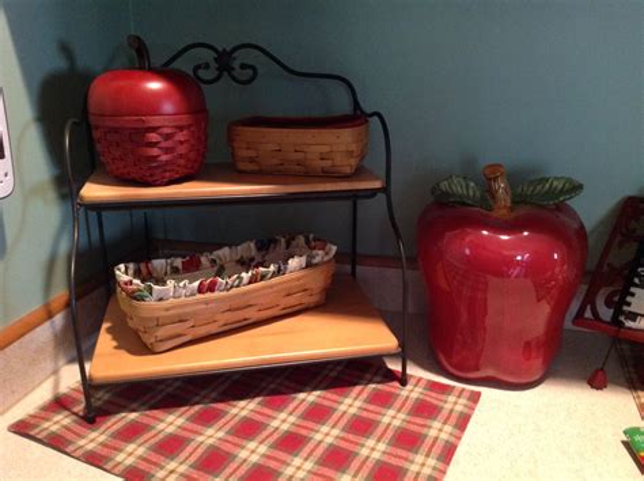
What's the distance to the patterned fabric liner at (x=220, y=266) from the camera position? 53.5 inches
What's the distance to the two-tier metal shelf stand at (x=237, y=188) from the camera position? 47.7 inches
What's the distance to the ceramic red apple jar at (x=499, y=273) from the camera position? 46.9 inches
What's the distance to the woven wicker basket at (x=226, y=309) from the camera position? 48.8 inches
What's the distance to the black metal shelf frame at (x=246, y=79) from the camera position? 56.3 inches
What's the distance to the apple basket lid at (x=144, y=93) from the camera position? 45.8 inches
